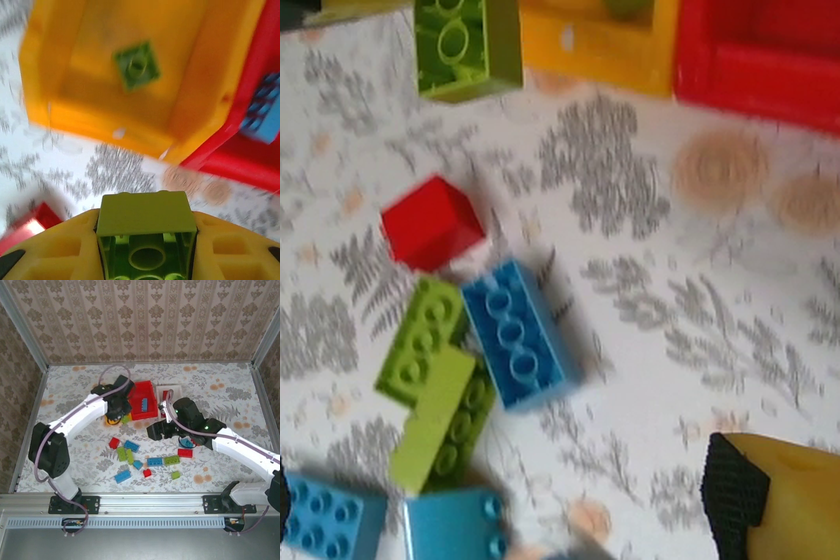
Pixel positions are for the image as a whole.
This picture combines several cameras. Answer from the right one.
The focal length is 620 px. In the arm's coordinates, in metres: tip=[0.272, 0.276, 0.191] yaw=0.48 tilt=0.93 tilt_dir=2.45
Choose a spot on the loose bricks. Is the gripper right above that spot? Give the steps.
Loose bricks: pixel (476, 367)
Where the gripper would land: (703, 476)
Offset right in the picture ≈ -0.085 m
Offset up in the picture ≈ 0.047 m
Picture right, in the arm's axes = (cos(yaw), sin(yaw)) = (cos(0.48), sin(0.48)) = (0.887, 0.462)
Picture up, in the arm's axes = (-sin(yaw), cos(yaw)) = (-0.462, 0.887)
Move = offset right · picture right + offset up · picture up = -0.085 · (0.887, 0.462) + 0.047 · (-0.462, 0.887) = (-0.097, 0.002) m
New position = tip + move = (0.272, 0.276) + (-0.097, 0.002) = (0.175, 0.278) m
Distance to move = √((-0.097)² + 0.002²) = 0.097 m
Lined up (within 0.02 m)? 0.097 ≥ 0.02, so no
